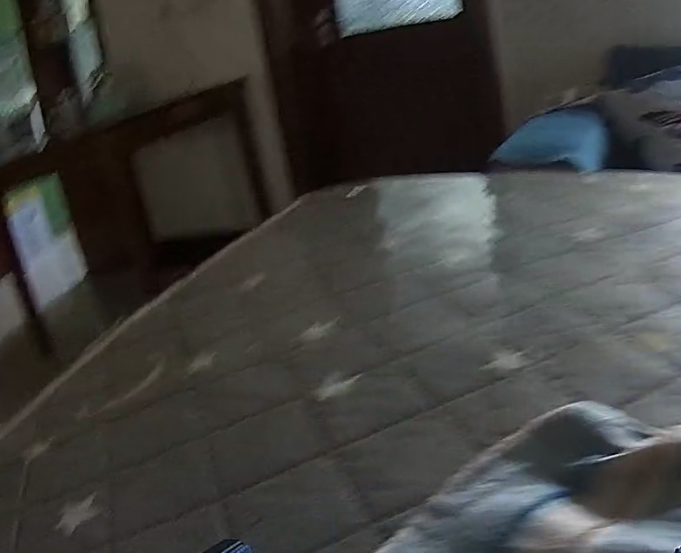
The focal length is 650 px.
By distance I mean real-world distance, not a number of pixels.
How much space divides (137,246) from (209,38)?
0.95 m

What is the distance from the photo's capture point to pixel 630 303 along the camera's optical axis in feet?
1.09

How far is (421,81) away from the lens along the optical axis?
2.25 metres

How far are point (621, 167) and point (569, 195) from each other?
1075mm

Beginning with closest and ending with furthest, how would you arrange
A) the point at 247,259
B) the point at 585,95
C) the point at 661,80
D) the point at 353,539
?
the point at 353,539 < the point at 247,259 < the point at 661,80 < the point at 585,95

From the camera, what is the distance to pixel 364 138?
245.9 cm

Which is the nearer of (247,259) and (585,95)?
(247,259)

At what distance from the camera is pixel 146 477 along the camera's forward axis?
28.6 cm

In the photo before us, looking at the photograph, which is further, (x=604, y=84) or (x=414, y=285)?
(x=604, y=84)

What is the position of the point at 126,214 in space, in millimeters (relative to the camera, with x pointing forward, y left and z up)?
(2789, 965, 299)

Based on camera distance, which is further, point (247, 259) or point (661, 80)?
point (661, 80)

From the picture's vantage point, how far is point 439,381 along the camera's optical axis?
30.3cm

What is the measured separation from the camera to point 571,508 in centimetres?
19.7

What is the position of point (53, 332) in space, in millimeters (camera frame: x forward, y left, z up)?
(2555, 1232, -186)

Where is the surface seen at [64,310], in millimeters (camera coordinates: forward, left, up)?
(2787, 1279, -108)

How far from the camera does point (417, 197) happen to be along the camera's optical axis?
23.95 inches

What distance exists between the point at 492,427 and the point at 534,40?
189.1 cm

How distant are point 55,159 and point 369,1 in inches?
51.28

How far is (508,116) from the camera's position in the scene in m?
2.01

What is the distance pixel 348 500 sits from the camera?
0.784ft

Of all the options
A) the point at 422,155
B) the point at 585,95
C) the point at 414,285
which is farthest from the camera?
the point at 422,155

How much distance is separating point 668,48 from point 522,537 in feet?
6.20

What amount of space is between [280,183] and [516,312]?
2.24 m
